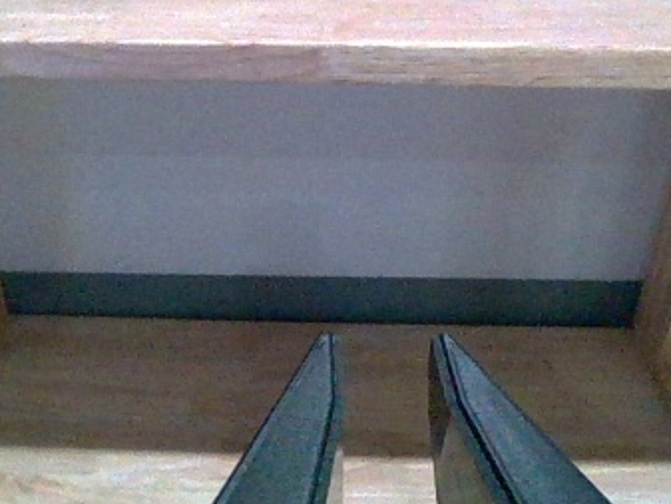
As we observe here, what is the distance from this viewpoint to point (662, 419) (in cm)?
70.2

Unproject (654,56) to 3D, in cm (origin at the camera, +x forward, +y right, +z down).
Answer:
(30.3, 12.3, -7.5)

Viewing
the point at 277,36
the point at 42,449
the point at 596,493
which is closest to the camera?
the point at 596,493

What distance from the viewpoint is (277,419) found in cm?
8.2

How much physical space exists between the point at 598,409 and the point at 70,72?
56.1 centimetres

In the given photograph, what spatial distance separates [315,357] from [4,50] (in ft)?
0.862

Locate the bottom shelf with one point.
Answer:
(176, 499)

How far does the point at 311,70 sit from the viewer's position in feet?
1.001

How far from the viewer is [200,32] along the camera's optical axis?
0.308 meters

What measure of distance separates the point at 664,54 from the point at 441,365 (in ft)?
0.837

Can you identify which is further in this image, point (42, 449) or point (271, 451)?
point (42, 449)

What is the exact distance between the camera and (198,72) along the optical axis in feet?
1.006

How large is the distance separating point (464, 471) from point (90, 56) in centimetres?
26.5

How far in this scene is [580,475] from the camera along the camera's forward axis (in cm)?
7.6

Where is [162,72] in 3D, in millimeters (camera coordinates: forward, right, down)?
(307, -68, -71)

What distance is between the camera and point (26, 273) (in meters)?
0.763

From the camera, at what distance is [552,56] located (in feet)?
0.991

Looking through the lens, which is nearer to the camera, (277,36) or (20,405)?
(277,36)
